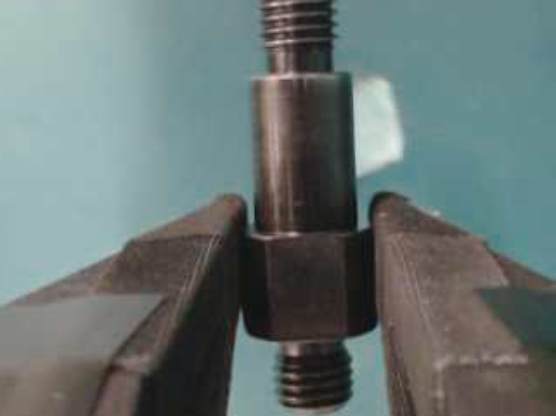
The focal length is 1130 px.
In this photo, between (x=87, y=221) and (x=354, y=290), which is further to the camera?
(x=87, y=221)

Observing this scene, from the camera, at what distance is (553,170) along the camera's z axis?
19.2 cm

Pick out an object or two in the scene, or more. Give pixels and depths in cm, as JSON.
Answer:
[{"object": "shaft", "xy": [303, 134], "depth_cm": 14.3}]

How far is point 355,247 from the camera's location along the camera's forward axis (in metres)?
0.145

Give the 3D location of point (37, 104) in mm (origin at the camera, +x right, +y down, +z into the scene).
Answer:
(-43, -18, 203)

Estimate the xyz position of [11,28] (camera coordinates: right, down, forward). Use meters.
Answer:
(-0.048, -0.032, 0.203)

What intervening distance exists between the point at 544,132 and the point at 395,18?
1.27 inches

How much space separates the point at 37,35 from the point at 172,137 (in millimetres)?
31

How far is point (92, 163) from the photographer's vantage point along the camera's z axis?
0.661ft

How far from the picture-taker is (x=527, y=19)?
191mm

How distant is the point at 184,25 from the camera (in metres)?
0.198

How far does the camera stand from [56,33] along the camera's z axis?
20.2 centimetres

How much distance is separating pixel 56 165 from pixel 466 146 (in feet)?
0.239

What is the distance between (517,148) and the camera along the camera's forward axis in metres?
0.192

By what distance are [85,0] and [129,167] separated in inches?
1.20

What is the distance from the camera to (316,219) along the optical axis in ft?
0.475
